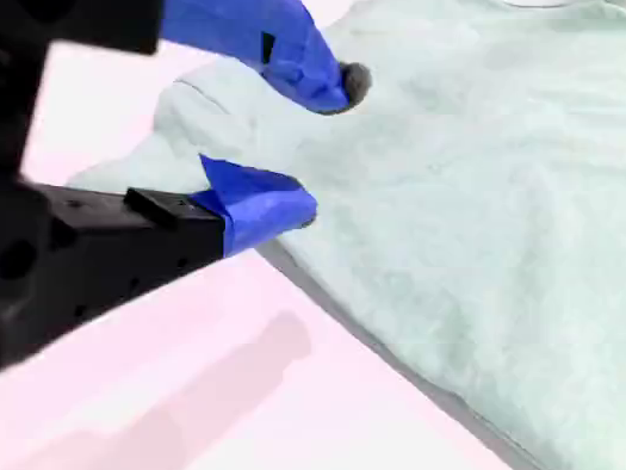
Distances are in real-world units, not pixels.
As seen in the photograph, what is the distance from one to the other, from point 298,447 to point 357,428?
0.040ft

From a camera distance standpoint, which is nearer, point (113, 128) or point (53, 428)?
point (53, 428)

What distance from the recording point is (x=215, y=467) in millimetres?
93

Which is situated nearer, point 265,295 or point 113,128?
point 265,295

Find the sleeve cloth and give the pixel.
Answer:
[205,110]

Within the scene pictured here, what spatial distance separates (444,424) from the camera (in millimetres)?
91

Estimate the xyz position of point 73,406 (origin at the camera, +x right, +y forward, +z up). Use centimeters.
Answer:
(-5.4, 10.7, -3.9)

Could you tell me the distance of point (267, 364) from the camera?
0.348ft

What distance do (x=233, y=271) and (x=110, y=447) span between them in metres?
0.049

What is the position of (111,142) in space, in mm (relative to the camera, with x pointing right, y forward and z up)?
(-75, 178, 35)

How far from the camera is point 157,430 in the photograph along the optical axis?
0.328 ft

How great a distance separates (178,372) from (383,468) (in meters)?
0.051

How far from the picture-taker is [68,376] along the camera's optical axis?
0.113m

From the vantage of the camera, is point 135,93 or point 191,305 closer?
point 191,305

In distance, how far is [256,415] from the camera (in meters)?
0.099

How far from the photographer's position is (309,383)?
10.1cm

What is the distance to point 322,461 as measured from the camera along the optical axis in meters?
0.091

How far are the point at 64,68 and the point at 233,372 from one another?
19.0cm
